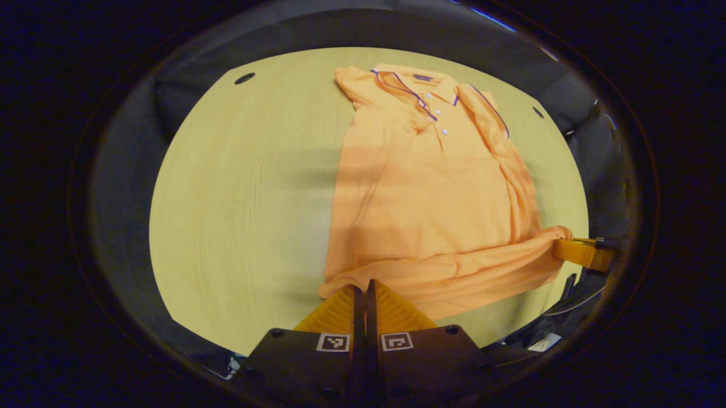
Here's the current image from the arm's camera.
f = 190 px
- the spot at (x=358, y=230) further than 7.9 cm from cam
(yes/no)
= Yes.
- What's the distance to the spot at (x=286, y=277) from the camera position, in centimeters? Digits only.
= 18.2
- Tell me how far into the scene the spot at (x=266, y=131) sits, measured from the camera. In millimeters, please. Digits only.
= 225
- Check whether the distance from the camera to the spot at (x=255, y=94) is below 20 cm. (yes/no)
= No.
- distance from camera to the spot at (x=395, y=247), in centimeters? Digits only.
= 18.7
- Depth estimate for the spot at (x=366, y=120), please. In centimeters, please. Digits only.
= 23.1
